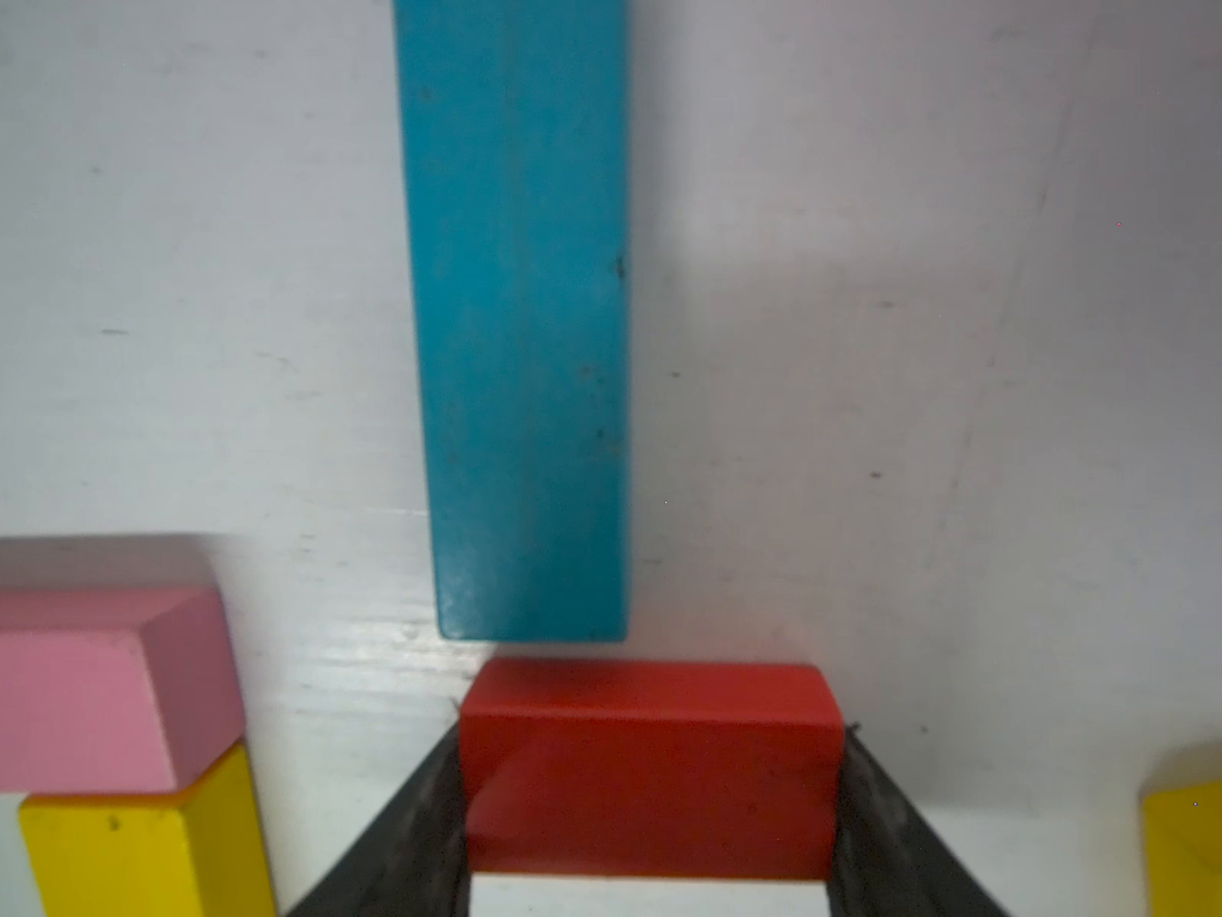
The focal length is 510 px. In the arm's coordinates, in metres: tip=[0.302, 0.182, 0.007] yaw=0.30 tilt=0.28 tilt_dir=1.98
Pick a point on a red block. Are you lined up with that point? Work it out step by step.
Red block: at (650, 761)
Where the gripper would land: (635, 751)
Gap right in the image ≈ 0.003 m
Gap up in the image ≈ 0.012 m
Image right, in the arm's axes = (cos(yaw), sin(yaw)) = (cos(0.30), sin(0.30)) = (0.955, 0.296)
Image up, in the arm's axes = (-sin(yaw), cos(yaw)) = (-0.296, 0.955)
Move = gap right × image right + gap up × image up = 0.003 × (0.955, 0.296) + 0.012 × (-0.296, 0.955) = (-0.001, 0.012) m
New position = tip + move = (0.302, 0.182) + (-0.001, 0.012) = (0.301, 0.194) m
Distance to move = √((-0.001)² + 0.012²) = 0.012 m
Lined up (within 0.02 m)? 0.012 < 0.02, so yes
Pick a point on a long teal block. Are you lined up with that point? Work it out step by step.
Long teal block: at (522, 317)
Where the gripper would land: (635, 751)
Gap right in the image ≈ -0.015 m
Gap up in the image ≈ 0.071 m
Image right, in the arm's axes = (cos(yaw), sin(yaw)) = (cos(0.30), sin(0.30)) = (0.955, 0.296)
Image up, in the arm's axes = (-sin(yaw), cos(yaw)) = (-0.296, 0.955)
Move = gap right × image right + gap up × image up = -0.015 × (0.955, 0.296) + 0.071 × (-0.296, 0.955) = (-0.035, 0.063) m
New position = tip + move = (0.302, 0.182) + (-0.035, 0.063) = (0.267, 0.245) m
Distance to move = √((-0.035)² + 0.063²) = 0.072 m
Lined up (within 0.02 m)? 0.072 ≥ 0.02, so no
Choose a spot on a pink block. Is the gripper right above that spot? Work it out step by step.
Pink block: at (45, 691)
Where the gripper would land: (635, 751)
Gap right in the image ≈ -0.093 m
Gap up in the image ≈ 0.018 m
Image right, in the arm's axes = (cos(yaw), sin(yaw)) = (cos(0.30), sin(0.30)) = (0.955, 0.296)
Image up, in the arm's axes = (-sin(yaw), cos(yaw)) = (-0.296, 0.955)
Move = gap right × image right + gap up × image up = -0.093 × (0.955, 0.296) + 0.018 × (-0.296, 0.955) = (-0.094, -0.010) m
New position = tip + move = (0.302, 0.182) + (-0.094, -0.010) = (0.208, 0.172) m
Distance to move = √((-0.094)² + (-0.010)²) = 0.095 m
Lined up (within 0.02 m)? 0.095 ≥ 0.02, so no
